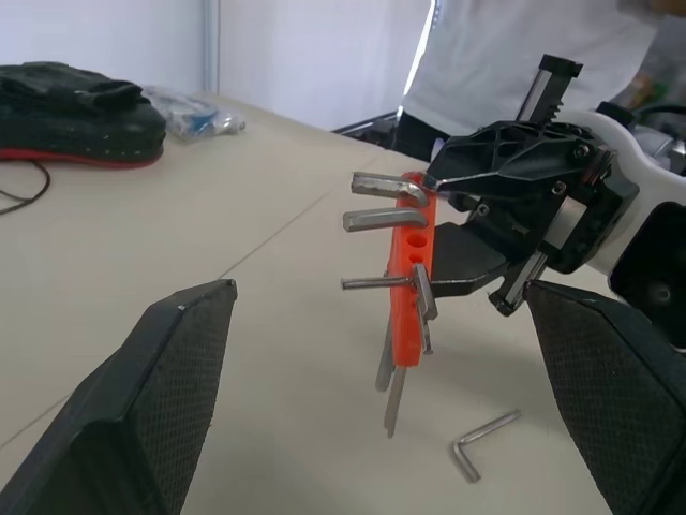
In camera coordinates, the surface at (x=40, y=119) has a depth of 44 cm.
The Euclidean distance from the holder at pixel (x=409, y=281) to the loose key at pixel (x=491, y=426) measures 22 cm.
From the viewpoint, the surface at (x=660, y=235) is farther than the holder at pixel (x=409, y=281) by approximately 4 cm.
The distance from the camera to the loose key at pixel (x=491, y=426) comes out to 29 cm.
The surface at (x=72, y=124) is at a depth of 45 cm.
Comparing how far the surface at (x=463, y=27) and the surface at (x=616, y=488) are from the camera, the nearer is the surface at (x=616, y=488).
